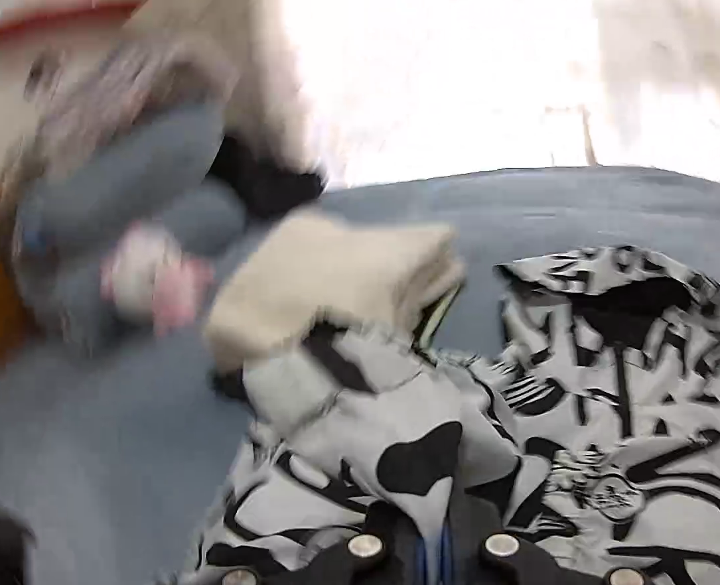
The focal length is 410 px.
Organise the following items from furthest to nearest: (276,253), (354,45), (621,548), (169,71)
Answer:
1. (354,45)
2. (169,71)
3. (276,253)
4. (621,548)

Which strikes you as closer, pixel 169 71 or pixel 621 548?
pixel 621 548

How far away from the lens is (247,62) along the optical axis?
4.262 feet

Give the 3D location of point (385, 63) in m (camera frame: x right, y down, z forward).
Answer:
(0.051, -0.751, 1.175)

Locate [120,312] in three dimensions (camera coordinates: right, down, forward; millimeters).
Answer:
(-474, 19, 700)

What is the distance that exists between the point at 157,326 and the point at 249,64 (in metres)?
1.068

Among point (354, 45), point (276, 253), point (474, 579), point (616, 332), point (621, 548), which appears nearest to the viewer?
point (474, 579)

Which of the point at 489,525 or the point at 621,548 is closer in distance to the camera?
the point at 489,525

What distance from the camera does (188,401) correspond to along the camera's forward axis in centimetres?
49.3

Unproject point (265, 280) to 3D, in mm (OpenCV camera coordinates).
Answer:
(-123, -17, 522)

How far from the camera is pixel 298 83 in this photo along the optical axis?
130.8 cm

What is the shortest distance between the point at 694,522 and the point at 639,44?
3.996 feet

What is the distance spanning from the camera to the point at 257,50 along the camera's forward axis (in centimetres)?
126.7

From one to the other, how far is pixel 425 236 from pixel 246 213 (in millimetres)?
784

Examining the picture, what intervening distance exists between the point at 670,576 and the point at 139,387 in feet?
2.222

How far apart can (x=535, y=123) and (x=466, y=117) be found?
214 mm

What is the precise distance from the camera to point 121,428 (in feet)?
1.540

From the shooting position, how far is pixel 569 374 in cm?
33.8

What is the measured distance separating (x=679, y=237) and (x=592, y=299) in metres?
0.339

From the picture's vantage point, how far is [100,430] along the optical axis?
47.7cm

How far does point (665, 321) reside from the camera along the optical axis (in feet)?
1.150

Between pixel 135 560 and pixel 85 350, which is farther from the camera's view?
pixel 85 350

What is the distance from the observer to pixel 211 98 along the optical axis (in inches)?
39.21
